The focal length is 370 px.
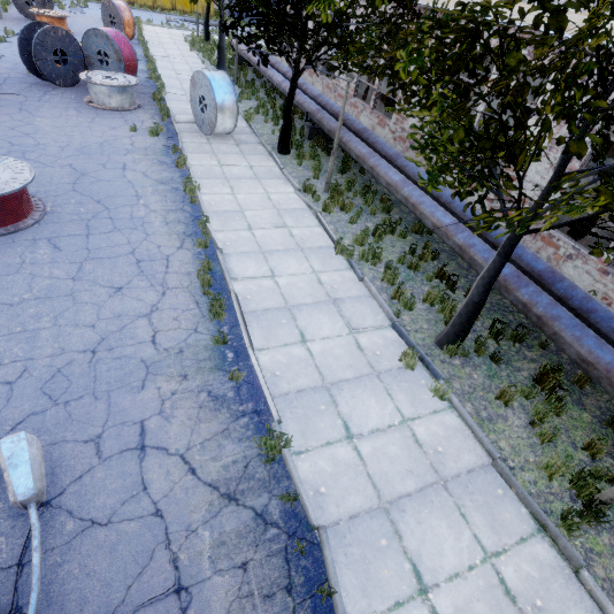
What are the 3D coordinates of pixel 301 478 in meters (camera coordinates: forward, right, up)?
(5.01, -0.07, -2.34)

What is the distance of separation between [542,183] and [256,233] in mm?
7805

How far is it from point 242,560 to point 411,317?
17.9ft

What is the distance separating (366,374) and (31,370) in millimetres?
5289

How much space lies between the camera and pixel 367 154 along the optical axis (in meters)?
11.7

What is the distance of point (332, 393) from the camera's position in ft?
20.1

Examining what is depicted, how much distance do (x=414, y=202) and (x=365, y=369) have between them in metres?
5.33

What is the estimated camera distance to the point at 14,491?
4071 millimetres

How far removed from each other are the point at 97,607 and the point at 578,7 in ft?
23.1

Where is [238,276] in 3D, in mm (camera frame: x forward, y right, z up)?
(7950, -1469, 659)

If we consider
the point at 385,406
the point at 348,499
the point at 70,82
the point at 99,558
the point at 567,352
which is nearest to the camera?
the point at 99,558

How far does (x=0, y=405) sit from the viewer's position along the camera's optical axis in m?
5.12

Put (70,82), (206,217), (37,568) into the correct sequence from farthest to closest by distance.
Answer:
(70,82) → (206,217) → (37,568)

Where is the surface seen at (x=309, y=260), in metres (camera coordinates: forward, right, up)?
(8.92, 0.08, 1.13)

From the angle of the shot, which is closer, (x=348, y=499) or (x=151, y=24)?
(x=348, y=499)

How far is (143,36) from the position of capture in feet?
81.4

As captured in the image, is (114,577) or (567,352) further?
(567,352)

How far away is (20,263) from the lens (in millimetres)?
7250

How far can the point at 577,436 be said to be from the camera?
20.6ft

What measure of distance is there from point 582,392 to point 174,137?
1423 centimetres

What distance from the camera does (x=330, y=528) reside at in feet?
15.1

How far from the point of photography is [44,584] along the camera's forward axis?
3.81 meters

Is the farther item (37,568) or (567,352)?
(567,352)
